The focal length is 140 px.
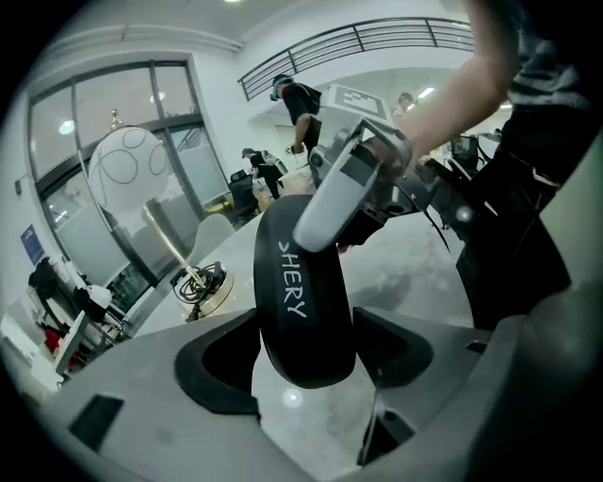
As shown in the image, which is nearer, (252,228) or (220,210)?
(252,228)

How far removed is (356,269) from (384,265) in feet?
0.167

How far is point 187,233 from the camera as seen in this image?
2.342 meters

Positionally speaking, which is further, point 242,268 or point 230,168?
point 230,168

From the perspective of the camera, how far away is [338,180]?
85 mm

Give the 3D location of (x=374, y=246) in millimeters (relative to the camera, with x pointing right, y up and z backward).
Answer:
(142, -12, -274)

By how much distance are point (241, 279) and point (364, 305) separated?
0.258 meters

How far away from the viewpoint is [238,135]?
2.727m

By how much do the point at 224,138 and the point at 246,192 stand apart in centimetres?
159.2

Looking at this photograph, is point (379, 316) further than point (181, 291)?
No

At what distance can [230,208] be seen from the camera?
266.5cm

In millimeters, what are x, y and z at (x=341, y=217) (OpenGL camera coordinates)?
(23, 14, -88)

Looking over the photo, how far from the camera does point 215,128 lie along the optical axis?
2.221 metres

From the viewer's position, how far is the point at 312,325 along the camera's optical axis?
9.4 centimetres

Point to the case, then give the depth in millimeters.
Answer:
(300, 292), 83 millimeters

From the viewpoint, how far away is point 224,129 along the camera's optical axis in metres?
2.402

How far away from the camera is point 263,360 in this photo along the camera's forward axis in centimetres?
15.3

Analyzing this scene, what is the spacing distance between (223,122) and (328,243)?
3.864 m
